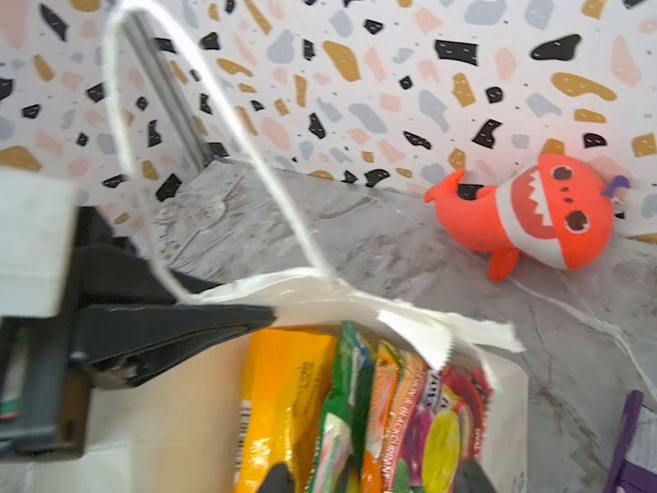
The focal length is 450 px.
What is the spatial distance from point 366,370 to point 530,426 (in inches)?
7.49

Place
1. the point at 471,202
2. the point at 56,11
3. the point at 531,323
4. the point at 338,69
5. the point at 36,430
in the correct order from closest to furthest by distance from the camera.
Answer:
the point at 36,430 < the point at 531,323 < the point at 471,202 < the point at 338,69 < the point at 56,11

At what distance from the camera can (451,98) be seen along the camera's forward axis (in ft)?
1.790

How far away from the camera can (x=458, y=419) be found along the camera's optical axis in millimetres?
319

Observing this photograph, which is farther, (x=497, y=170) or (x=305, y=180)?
(x=305, y=180)

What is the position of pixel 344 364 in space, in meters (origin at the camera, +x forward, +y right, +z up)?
(0.316, 0.013, -0.075)

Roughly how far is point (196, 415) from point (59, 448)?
10.4cm

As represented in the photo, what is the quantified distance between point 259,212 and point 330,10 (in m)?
0.301

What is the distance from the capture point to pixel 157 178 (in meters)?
0.862

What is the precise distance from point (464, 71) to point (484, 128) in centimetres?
7.4

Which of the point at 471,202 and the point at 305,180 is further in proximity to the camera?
the point at 305,180

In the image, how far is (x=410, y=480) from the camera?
0.300m

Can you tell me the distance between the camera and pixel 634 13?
38.1 centimetres

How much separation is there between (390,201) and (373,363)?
371mm

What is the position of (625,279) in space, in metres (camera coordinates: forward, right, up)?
(0.471, 0.330, -0.034)

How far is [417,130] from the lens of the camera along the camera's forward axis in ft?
1.993

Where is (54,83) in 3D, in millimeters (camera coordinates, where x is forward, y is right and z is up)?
(697, -397, 224)

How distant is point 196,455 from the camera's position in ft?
0.939

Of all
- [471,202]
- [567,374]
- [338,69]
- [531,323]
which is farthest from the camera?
[338,69]

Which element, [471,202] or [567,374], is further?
[471,202]

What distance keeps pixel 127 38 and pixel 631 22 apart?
71.2 centimetres

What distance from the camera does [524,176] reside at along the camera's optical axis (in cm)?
49.2

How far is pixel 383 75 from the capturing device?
577 millimetres
